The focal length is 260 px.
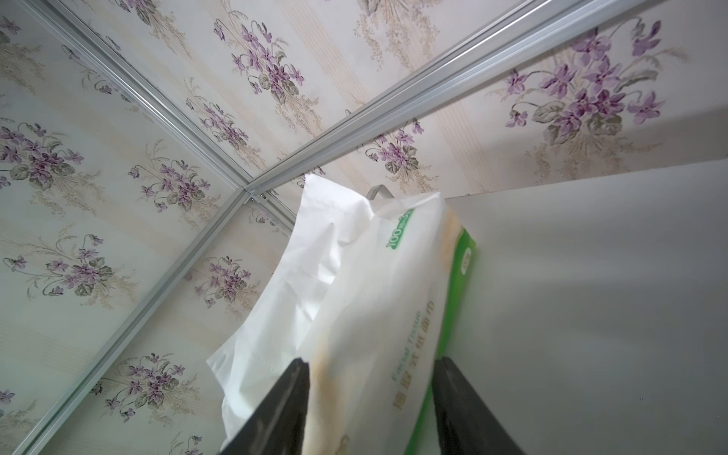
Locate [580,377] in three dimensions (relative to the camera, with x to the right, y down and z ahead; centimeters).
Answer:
(7.4, 4.9, 8.9)

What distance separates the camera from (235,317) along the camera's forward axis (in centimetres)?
63.9

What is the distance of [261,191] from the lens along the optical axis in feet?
1.986

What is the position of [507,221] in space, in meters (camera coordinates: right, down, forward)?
(0.082, -0.002, 0.149)

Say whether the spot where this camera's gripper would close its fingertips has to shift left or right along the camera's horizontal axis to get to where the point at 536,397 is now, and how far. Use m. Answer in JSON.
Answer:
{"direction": "right", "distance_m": 0.061}

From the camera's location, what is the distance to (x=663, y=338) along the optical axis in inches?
3.23

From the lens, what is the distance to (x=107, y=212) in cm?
49.7

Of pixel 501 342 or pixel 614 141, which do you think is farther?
pixel 614 141

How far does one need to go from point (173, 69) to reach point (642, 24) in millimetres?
629

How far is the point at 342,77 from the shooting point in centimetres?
33.1

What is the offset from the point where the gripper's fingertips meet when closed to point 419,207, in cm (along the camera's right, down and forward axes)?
(2.5, -5.9, 2.9)

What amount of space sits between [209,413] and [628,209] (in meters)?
0.794

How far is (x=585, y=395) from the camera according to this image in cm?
8.5

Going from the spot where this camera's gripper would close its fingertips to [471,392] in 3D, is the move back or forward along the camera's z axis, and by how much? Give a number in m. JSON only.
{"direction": "back", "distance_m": 0.020}

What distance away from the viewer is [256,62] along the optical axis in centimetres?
37.3

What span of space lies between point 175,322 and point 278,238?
0.288m

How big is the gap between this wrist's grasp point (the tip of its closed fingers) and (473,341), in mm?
55

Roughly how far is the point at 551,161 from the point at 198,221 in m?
0.679

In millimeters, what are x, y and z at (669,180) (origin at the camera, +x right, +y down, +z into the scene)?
(130, -18, 110)

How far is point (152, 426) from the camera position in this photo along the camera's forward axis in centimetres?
52.6

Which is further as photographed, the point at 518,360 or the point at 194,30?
the point at 194,30

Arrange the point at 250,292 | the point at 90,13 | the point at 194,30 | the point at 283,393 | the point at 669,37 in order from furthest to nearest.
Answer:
the point at 250,292
the point at 90,13
the point at 194,30
the point at 669,37
the point at 283,393

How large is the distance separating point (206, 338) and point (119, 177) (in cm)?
36.5

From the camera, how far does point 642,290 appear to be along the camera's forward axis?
0.304 feet

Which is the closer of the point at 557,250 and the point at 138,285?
the point at 557,250

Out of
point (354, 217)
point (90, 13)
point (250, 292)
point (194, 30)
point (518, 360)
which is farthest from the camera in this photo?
point (250, 292)

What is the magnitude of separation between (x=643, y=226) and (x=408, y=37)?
25.2cm
